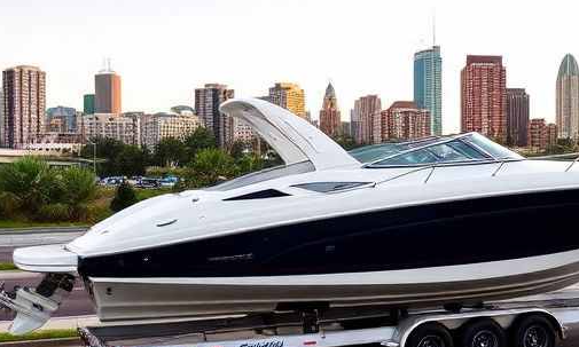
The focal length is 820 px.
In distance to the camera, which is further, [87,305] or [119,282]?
[87,305]

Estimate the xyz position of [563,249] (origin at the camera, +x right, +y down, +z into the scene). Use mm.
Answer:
(3832, 1057, 11195)

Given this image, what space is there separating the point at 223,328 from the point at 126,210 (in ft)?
6.44

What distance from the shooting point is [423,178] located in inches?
418

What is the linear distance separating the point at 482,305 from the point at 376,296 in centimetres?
174

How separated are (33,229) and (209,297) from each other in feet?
111

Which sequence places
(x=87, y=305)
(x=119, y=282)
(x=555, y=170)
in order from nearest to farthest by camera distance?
(x=119, y=282) → (x=555, y=170) → (x=87, y=305)

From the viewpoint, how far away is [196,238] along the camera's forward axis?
9.49m

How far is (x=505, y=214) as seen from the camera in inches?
420

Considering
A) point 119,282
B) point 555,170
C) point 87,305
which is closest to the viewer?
point 119,282

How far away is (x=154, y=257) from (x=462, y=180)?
4.08 meters

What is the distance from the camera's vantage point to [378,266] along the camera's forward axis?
1022 cm

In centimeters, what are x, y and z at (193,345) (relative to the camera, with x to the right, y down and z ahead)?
(-111, 198, 946)

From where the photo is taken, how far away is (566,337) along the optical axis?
12362mm

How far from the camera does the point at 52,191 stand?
48132 millimetres

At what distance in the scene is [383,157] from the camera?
1099 cm

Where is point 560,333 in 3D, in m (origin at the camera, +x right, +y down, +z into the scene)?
(3.62, 2.15, 10.69)

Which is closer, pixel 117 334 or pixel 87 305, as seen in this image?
pixel 117 334

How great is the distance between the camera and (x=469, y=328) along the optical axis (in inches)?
407

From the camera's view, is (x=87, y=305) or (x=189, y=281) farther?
(x=87, y=305)

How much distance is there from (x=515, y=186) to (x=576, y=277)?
2.11 meters

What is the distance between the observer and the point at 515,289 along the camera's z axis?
443 inches

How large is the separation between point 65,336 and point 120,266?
4155mm
